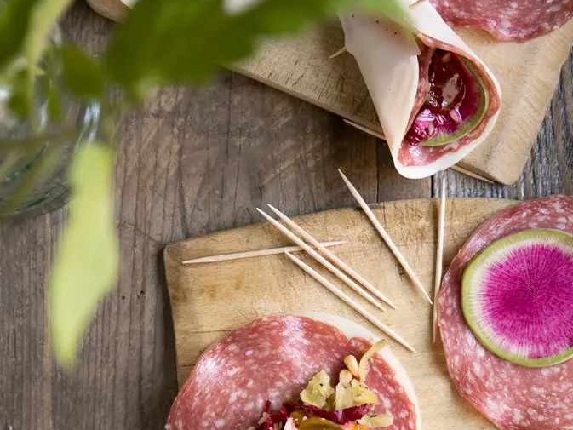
1. Could you estimate how far the wooden toothpick near (438, 256) is from the camera? (in cm)
~56.2 centimetres.
2. Give the depth of the point at (232, 365) relative to the camera. (in cm)
~55.0 centimetres.
3. How far is it from the wooden toothpick near (438, 256) over to the point at (511, 165)? (in cm)
~4.7 centimetres.
4. Distance of the point at (403, 239) relative to the point at (175, 100)? (in cm)
~10.5 centimetres.
5. Is distance camera to the point at (175, 100) smaller than 24 centimetres? True or false?
False.
6. What depth would a depth sensor at the camera report for the point at (511, 165)? (in cm)
~56.4 centimetres.
7. Is the point at (403, 239) out past 20 centimetres from the camera? True or false?
True.
